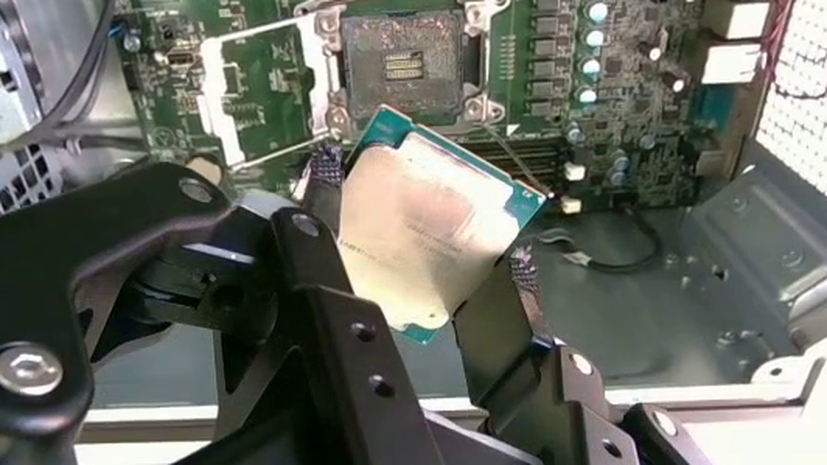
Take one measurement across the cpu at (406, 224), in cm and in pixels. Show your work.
Real size ≈ 4.2 cm
Opposite edges: (341, 186), (488, 273)
Apparent size = √((488 − 341)² + (273 − 186)²) = 171 px
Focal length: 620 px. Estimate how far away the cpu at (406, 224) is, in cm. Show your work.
Distance = focal length × real size / apparent size = 620 × 4.2 / 171 = 15.2 cm
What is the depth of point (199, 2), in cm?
29.4
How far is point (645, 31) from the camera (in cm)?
29.6
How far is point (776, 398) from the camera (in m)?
0.231
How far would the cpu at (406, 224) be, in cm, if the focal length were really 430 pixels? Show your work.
Distance = focal length × real size / apparent size = 430 × 4.2 / 171 = 10.6 cm
